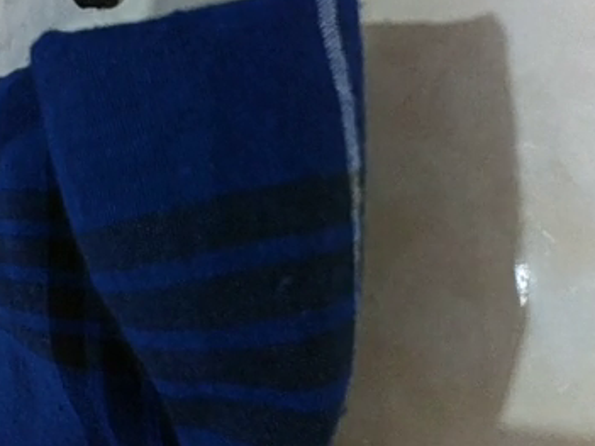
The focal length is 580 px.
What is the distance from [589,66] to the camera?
3.66 inches

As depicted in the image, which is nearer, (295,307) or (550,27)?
(295,307)

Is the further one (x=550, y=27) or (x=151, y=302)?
(x=550, y=27)

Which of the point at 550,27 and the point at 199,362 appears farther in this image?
the point at 550,27

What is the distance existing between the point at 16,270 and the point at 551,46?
11.4 centimetres

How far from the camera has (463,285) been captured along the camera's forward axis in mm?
108

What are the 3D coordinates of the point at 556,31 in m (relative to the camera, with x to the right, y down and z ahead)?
(0.049, -0.035, 0.096)

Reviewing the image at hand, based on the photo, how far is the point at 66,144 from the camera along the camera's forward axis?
0.210 feet

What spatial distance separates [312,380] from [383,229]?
5.2 cm

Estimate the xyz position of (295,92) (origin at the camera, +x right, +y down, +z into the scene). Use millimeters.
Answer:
(0, -15, 66)

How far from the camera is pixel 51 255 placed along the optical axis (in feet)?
0.338

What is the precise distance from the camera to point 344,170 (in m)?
0.068

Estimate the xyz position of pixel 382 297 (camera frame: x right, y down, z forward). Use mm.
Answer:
(17, 15, 118)

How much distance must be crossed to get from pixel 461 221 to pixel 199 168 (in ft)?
0.200

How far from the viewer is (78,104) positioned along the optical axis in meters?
0.063

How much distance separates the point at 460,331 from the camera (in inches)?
4.25

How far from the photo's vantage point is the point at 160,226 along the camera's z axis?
66 millimetres

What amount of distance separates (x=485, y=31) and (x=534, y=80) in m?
0.014

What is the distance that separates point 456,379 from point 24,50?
0.630 feet

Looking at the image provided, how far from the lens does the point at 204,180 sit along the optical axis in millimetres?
65
